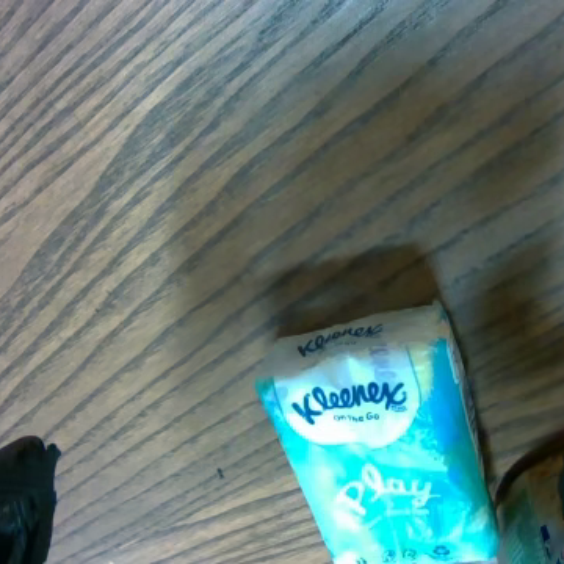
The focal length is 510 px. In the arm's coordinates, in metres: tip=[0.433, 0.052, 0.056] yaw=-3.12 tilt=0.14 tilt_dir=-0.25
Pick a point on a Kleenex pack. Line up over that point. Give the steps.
Kleenex pack: at (364, 386)
Where the gripper would land: (339, 362)
Offset right in the picture ≈ 0.007 m
Offset up in the picture ≈ -0.005 m
Picture right, in the arm's axes = (cos(yaw), sin(yaw)) = (cos(-3.12), sin(-3.12)) = (-1.000, -0.022)
Picture up, in the arm's axes = (-sin(yaw), cos(yaw)) = (0.022, -1.000)
Move = offset right · picture right + offset up · picture up = 0.007 · (-1.000, -0.022) + (-0.005) · (0.022, -1.000) = (-0.007, 0.005) m
Target = tip + move = (0.433, 0.052) + (-0.007, 0.005) = (0.426, 0.057) m
Length of the move = √((-0.007)² + 0.005²) = 0.009 m
Lined up before moving (within 0.02 m)? 0.009 < 0.02, so yes
